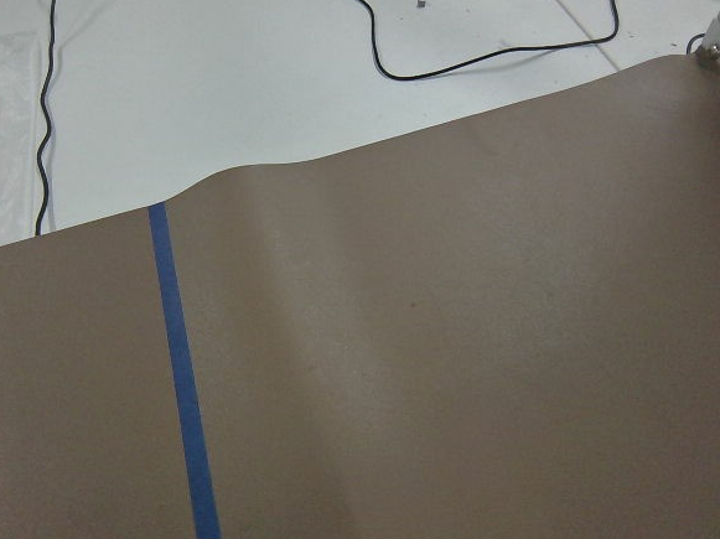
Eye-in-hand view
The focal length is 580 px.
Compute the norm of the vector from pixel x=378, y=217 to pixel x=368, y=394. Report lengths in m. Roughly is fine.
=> Around 0.11 m.
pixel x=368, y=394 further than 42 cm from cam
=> No.
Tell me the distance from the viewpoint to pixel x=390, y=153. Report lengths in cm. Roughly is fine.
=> Around 35 cm.
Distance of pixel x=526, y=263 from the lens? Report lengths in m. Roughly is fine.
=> Around 0.31 m.
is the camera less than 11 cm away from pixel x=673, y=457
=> No.
